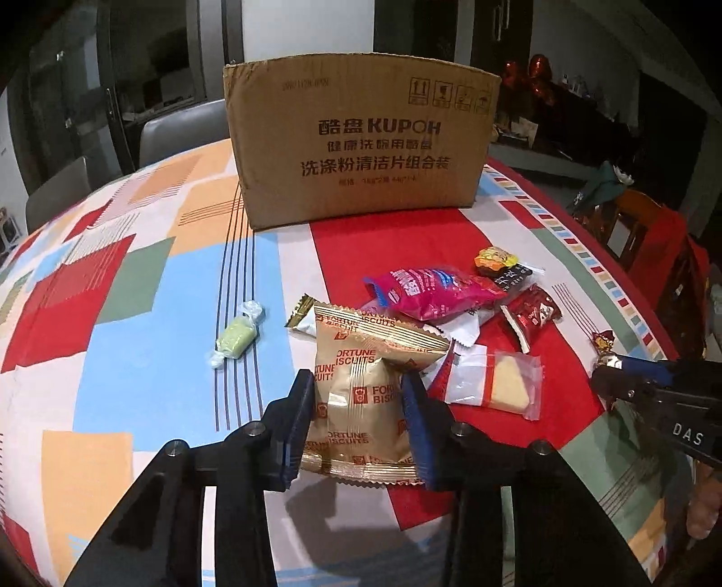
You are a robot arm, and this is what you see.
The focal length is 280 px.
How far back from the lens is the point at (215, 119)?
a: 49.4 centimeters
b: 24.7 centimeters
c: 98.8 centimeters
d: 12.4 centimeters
a
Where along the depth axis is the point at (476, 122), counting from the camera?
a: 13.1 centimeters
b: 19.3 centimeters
b
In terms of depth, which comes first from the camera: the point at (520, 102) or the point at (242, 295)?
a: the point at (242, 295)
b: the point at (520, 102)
a
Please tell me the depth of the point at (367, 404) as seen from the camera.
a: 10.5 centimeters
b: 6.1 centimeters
a
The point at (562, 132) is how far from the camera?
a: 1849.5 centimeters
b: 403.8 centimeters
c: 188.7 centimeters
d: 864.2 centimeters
c
